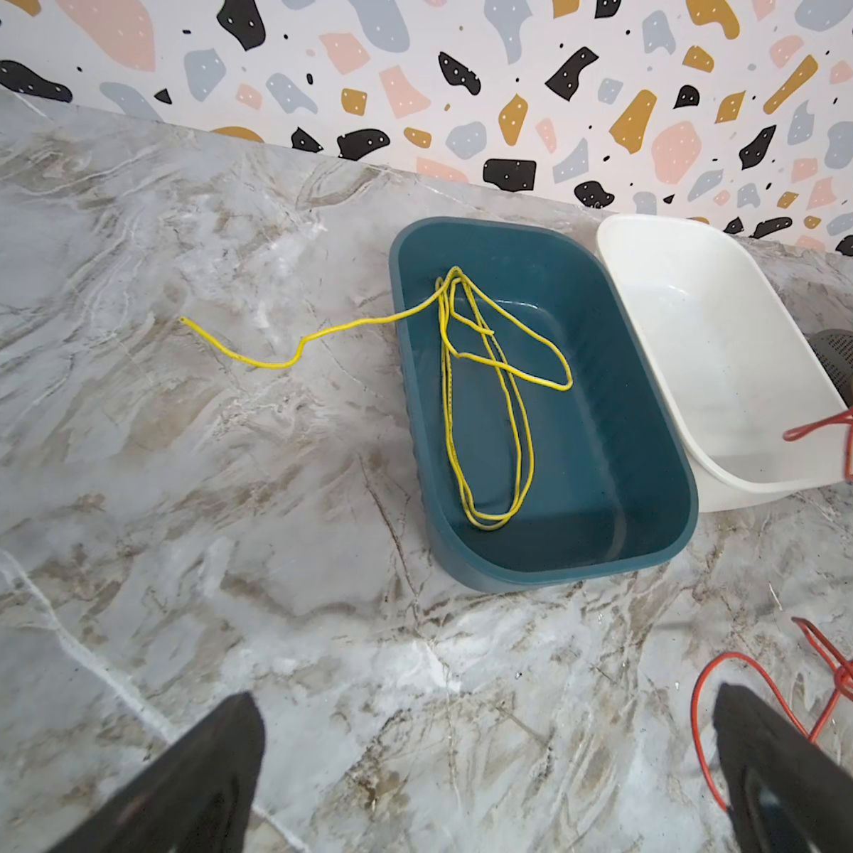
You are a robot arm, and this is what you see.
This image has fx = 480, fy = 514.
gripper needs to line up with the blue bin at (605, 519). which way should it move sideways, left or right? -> Right.
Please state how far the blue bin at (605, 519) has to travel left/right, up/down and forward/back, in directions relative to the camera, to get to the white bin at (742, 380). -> Right 5.9 inches; up 4.1 inches; forward 4.0 inches.
